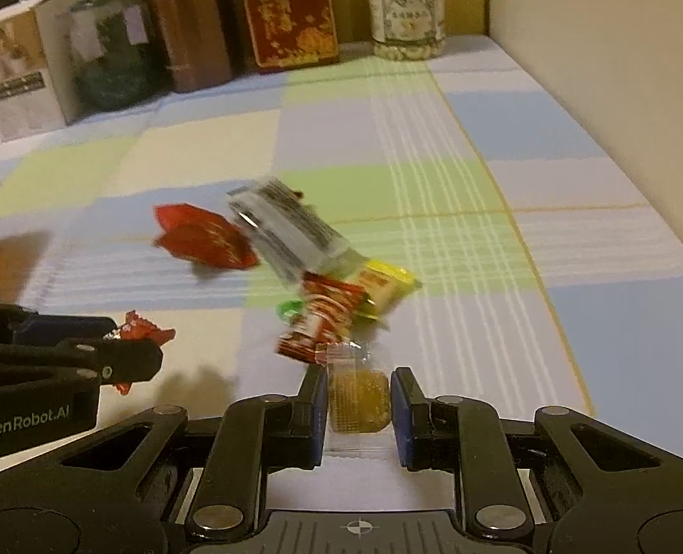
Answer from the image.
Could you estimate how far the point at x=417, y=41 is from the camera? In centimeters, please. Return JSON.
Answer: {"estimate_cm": 54.5}
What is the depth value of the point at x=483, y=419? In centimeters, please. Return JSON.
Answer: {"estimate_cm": 8.5}
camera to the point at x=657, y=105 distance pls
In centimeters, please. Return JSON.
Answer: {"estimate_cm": 28.2}
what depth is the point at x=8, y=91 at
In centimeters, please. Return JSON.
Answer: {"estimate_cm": 51.7}
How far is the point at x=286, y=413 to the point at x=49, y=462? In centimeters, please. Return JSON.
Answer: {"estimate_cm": 4.8}
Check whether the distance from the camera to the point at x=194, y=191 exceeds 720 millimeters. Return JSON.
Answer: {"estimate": false}
